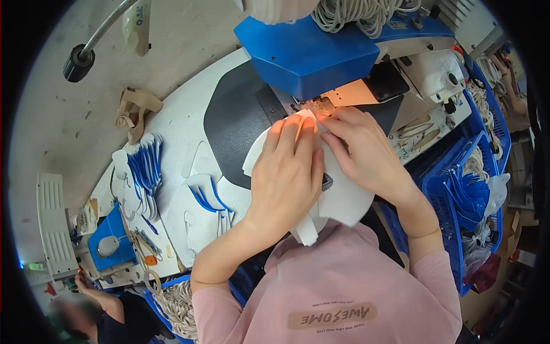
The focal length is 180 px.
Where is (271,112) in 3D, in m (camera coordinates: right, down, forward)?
(-0.009, -0.093, 0.233)

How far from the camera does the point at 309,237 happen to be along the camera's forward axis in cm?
23.2

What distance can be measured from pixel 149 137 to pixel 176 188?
0.678ft

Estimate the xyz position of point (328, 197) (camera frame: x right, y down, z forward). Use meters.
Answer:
(0.067, 0.024, 0.226)

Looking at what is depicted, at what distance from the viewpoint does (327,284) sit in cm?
22.0

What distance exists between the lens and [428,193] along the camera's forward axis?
45.5 centimetres

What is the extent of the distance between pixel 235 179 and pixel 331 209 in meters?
0.137

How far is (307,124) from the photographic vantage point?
21.0 cm

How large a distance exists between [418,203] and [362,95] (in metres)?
0.174

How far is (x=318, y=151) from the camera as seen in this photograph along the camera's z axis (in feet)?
0.685

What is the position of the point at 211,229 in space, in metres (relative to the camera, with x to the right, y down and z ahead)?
(-0.165, 0.123, 0.402)

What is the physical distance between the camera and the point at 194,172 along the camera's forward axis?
44.4 centimetres

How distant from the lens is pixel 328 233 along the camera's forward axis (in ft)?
1.324

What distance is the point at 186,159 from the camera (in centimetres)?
45.1

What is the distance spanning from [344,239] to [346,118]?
0.270 meters

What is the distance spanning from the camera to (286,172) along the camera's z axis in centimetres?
17.9
